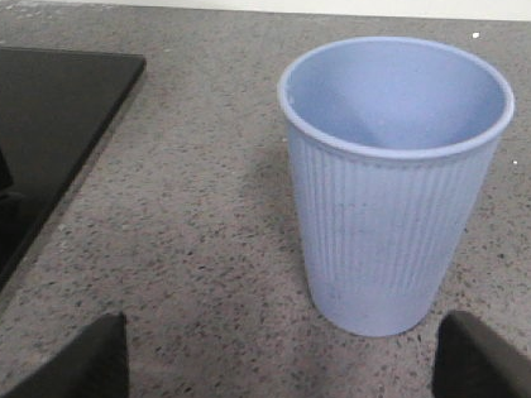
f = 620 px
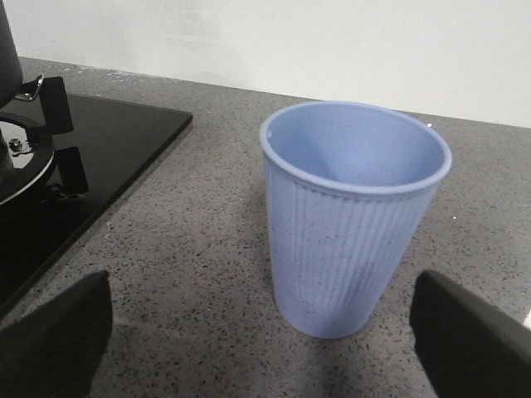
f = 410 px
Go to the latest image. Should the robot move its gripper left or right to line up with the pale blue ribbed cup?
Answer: Right.
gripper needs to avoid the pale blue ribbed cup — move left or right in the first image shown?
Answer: Left.
